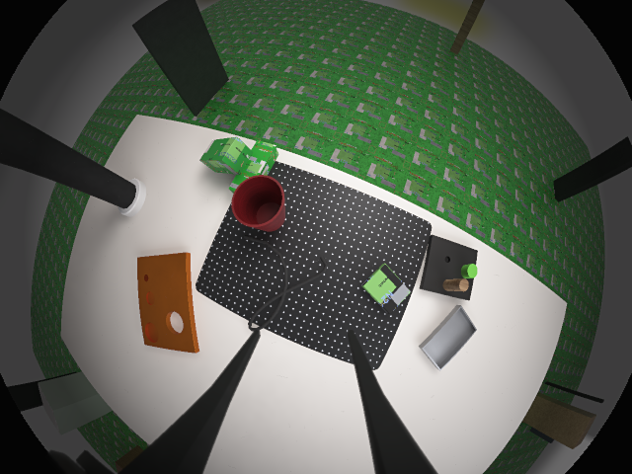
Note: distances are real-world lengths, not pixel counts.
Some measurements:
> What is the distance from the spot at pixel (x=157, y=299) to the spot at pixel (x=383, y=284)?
40.8 cm
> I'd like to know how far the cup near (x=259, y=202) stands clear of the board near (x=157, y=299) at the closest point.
13.8 cm
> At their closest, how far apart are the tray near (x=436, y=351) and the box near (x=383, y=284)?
9.0 cm
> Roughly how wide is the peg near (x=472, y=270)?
2.5 cm
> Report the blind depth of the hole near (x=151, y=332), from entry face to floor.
1.0 cm
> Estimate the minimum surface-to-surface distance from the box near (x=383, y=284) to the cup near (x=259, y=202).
15.7 cm
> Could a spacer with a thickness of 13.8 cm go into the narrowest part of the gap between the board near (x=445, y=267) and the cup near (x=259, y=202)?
yes
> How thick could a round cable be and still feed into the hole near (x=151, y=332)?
4.2 cm
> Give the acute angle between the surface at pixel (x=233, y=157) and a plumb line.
25 deg
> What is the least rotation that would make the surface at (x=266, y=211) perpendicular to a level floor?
90 deg
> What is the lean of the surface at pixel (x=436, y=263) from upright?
90 deg
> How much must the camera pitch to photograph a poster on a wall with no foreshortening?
79 deg
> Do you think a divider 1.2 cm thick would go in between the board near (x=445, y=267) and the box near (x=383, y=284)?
yes
